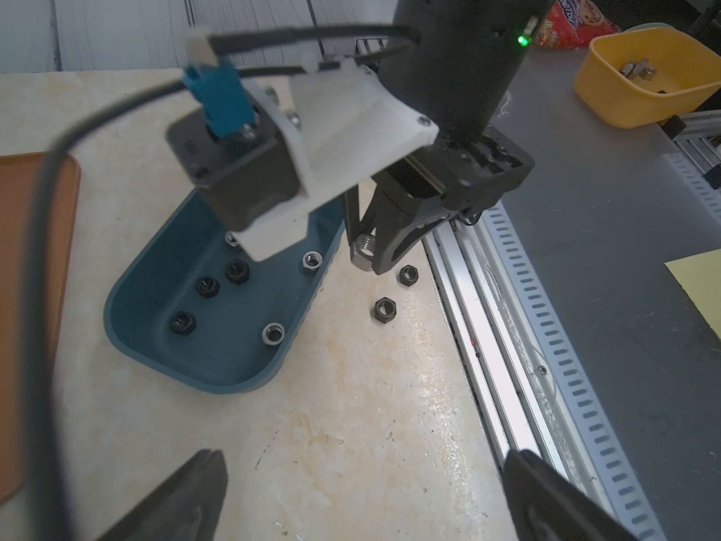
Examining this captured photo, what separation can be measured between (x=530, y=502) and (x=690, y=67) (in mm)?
855

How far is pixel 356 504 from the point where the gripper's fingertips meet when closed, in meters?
0.215

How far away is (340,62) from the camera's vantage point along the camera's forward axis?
0.400ft

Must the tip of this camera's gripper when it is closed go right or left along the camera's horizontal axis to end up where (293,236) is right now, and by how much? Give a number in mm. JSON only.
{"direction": "left", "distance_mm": 26}

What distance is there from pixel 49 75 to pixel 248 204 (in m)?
0.618

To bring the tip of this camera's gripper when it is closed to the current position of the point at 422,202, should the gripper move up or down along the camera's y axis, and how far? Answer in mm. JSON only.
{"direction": "up", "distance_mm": 84}

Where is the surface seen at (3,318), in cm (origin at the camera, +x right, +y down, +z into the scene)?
(-35.9, 4.5, 29.6)

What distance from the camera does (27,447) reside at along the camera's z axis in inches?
9.52

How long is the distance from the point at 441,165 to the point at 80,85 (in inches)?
23.73

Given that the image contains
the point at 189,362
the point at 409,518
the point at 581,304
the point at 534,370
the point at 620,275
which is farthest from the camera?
the point at 620,275

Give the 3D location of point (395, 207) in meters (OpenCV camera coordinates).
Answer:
(0.018, -0.029, 0.153)

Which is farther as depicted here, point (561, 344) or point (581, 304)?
point (581, 304)

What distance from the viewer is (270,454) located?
0.268 meters

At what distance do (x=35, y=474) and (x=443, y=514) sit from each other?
1.122 ft

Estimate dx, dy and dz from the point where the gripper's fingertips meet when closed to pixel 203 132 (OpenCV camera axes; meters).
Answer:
(-0.051, -0.098, 0.009)

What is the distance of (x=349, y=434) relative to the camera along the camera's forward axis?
0.283m

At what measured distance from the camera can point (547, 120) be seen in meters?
0.539

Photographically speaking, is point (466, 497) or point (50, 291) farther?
point (50, 291)

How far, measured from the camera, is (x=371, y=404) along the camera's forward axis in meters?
0.298

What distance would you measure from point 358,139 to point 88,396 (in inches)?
13.23

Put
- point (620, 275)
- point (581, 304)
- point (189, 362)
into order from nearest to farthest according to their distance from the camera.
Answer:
point (189, 362) < point (581, 304) < point (620, 275)

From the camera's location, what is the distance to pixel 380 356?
321 millimetres

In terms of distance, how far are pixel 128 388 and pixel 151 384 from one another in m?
0.020

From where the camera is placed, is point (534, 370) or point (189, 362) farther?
point (534, 370)

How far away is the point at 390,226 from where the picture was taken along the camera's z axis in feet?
0.548

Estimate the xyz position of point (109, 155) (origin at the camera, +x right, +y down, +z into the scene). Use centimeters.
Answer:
(-33.6, -14.3, 40.7)

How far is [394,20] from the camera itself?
124mm
